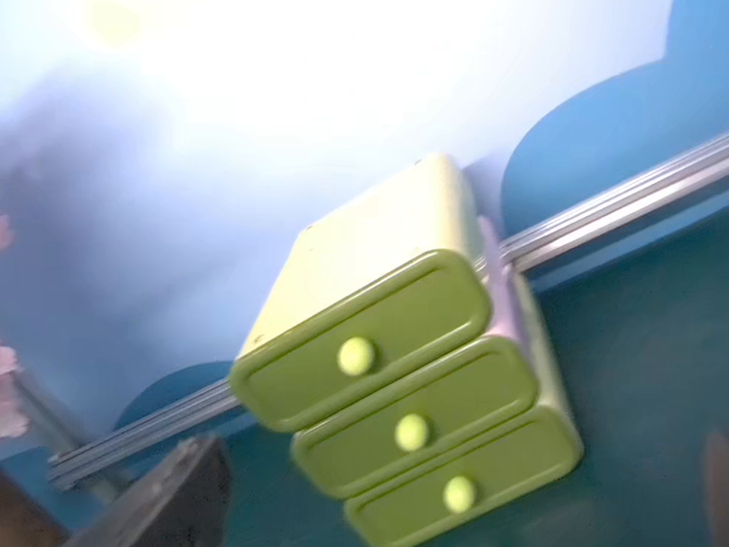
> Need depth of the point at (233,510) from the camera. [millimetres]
672
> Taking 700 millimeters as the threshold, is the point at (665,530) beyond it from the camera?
No
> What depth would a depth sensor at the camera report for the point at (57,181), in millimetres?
682
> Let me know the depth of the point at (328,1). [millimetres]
507
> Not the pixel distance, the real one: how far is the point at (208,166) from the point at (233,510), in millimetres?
381
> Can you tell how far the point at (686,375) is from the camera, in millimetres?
392
